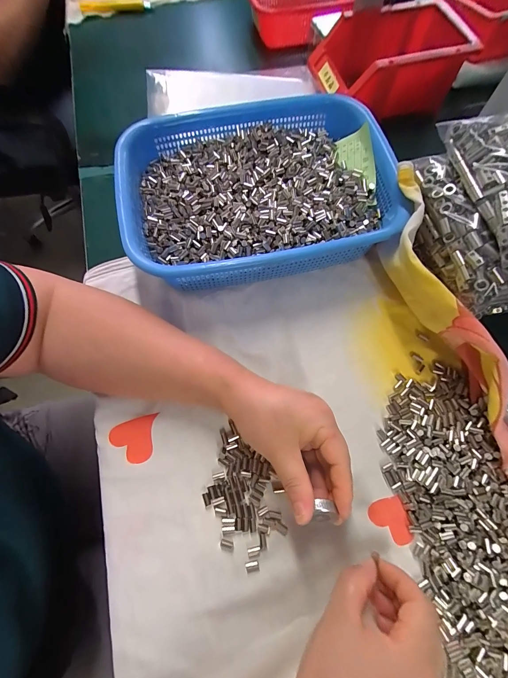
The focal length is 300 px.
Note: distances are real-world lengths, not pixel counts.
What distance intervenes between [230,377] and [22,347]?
0.164m

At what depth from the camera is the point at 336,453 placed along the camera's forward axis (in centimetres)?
22.2

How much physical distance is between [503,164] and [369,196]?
11.7 cm

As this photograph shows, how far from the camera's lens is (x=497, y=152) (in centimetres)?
23.7

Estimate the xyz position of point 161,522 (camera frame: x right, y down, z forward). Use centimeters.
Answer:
(-8.2, 16.2, 26.2)

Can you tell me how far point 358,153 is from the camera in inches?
13.31

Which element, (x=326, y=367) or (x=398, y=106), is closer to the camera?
(x=326, y=367)

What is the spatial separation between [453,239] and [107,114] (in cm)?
86.8

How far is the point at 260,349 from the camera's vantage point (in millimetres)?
311

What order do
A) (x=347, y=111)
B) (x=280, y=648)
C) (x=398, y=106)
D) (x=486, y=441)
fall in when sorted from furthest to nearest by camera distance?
(x=398, y=106), (x=347, y=111), (x=486, y=441), (x=280, y=648)

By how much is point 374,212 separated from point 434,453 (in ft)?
0.833

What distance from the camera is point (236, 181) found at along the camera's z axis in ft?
1.066

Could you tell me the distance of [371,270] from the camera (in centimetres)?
35.3

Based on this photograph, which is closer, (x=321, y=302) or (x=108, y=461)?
(x=108, y=461)

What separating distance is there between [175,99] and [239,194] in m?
0.219

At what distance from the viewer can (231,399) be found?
0.792ft

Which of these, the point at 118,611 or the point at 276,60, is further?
the point at 276,60

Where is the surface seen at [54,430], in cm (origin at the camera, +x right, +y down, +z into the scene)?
(-28.1, 12.9, 41.7)

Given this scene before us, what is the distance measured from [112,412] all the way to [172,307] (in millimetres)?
123

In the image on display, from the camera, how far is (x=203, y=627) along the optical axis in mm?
236

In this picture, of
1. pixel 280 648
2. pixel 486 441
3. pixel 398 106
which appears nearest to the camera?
pixel 280 648

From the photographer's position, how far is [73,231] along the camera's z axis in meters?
1.243

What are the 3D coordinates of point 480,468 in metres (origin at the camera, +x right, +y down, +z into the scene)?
(0.207, 0.118, 0.270)
